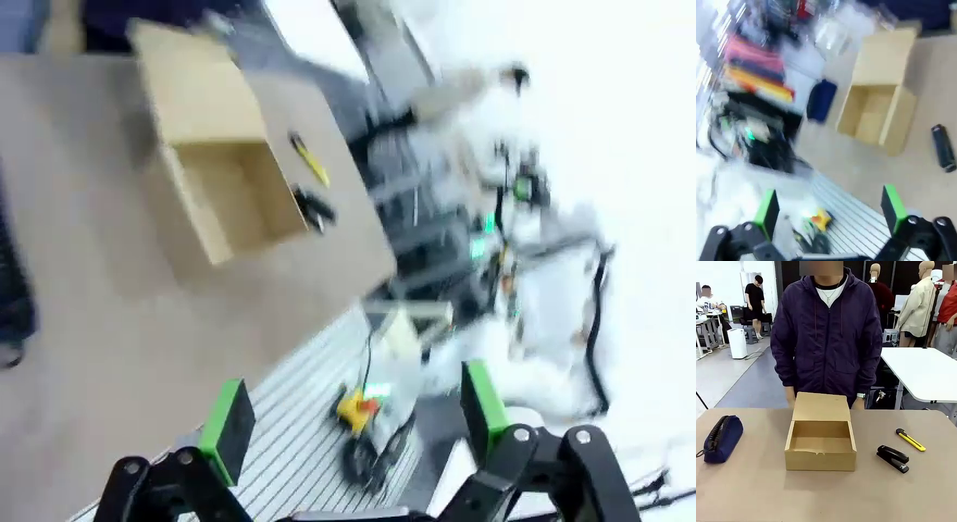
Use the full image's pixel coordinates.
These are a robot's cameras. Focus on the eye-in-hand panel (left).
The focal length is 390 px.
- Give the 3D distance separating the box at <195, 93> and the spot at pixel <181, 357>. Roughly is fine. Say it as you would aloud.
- Thirty-nine centimetres
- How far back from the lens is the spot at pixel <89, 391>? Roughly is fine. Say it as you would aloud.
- Thirty-seven centimetres
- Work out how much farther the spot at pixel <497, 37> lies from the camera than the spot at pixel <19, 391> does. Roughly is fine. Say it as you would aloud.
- Three hundred ten centimetres
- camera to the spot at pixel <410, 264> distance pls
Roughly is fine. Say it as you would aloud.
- Two hundred ninety-eight centimetres
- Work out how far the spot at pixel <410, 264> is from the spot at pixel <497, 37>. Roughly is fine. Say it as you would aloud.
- Two hundred sixty-two centimetres
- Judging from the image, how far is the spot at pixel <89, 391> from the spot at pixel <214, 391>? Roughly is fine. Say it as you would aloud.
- Nineteen centimetres
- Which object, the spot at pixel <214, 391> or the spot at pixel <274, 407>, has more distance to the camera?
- The spot at pixel <274, 407>
